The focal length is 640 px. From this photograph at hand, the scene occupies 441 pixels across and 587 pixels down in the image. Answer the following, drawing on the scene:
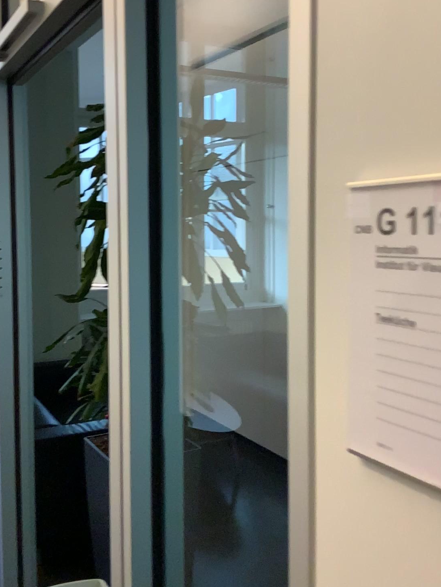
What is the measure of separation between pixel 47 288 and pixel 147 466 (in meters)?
4.05

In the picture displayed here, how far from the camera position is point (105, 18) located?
0.98m

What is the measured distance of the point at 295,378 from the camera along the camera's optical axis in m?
0.58

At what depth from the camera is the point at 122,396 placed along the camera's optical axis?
3.21 feet

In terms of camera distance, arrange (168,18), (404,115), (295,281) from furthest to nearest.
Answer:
(168,18), (295,281), (404,115)

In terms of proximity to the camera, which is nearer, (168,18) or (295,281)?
(295,281)

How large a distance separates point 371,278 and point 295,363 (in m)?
0.12

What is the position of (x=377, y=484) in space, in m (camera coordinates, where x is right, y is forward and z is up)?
(0.12, 0.51, -0.15)

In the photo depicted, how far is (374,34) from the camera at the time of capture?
471 millimetres

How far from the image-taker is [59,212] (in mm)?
4814

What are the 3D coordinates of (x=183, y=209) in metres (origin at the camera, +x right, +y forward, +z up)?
(-0.16, 2.71, 0.36)

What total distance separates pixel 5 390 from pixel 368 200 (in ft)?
5.37

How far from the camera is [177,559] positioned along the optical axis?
1.03 m

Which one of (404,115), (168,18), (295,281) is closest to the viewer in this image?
(404,115)

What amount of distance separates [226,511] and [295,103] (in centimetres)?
355

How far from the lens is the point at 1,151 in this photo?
1.82 meters

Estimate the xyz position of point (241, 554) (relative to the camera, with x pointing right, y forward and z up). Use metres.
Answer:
(0.10, 3.35, -1.32)

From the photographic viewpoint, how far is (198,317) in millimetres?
2573

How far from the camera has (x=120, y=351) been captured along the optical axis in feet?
3.19

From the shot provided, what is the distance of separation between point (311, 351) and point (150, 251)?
458 millimetres

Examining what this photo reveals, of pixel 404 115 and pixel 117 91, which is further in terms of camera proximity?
pixel 117 91

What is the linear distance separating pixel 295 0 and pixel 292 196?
0.17 metres
